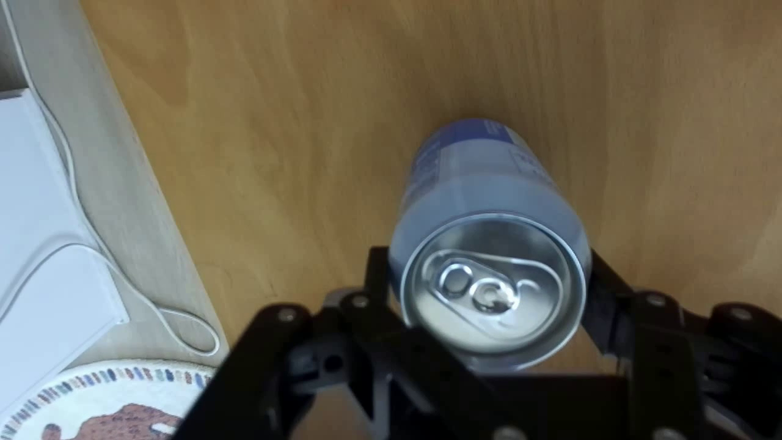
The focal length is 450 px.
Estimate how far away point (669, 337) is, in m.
0.097
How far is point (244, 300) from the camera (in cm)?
28.5
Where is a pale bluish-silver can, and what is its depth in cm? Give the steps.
Location: (489, 189)
Edge pixels: (397, 222), (588, 274)
Span in pixels = √((588 − 397)² + (274 − 222)²) = 198 px
Actual span ≈ 6.3 cm
Distance = focal length × actual span / span in pixels = 450 × 6.3 / 198 = 14.3 cm
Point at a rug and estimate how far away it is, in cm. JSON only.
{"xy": [140, 404], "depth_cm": 105.2}
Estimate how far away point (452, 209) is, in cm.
14.1
